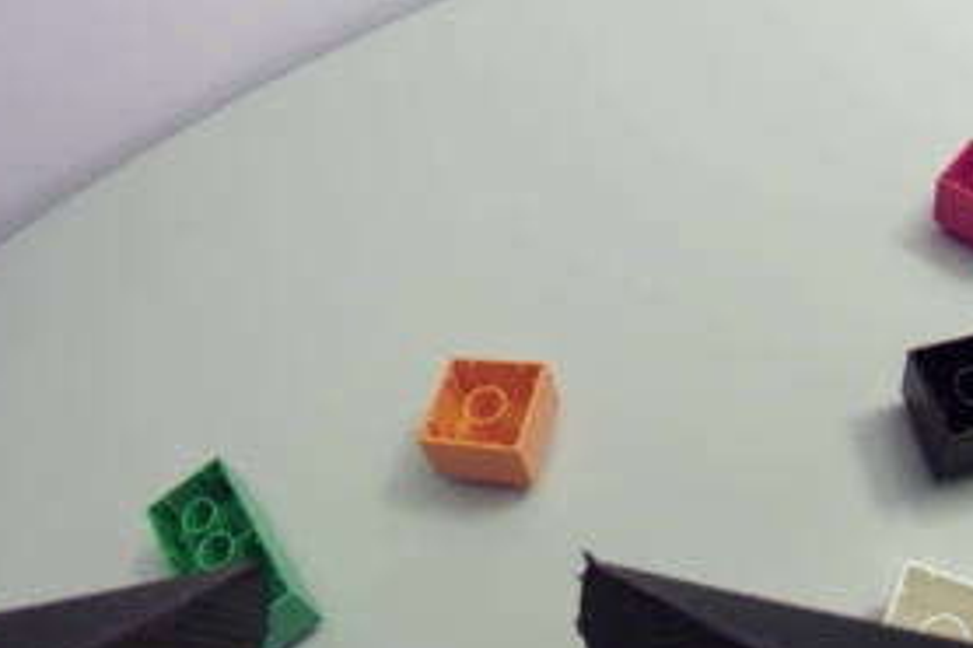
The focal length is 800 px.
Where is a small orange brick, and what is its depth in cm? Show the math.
Location: (484, 418)
Edges: (482, 484), (490, 361)
Size in pixels = √((490 − 482)² + (484 − 361)²) = 123 px
Physical size ≈ 3.7 cm
Depth = focal length × physical size ÷ size in pixels = 800 × 3.7 ÷ 123 = 24.1 cm
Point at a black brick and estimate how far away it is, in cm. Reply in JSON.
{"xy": [971, 401], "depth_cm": 17.2}
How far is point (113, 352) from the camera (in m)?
0.355
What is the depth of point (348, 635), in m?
0.220
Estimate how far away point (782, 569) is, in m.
0.187
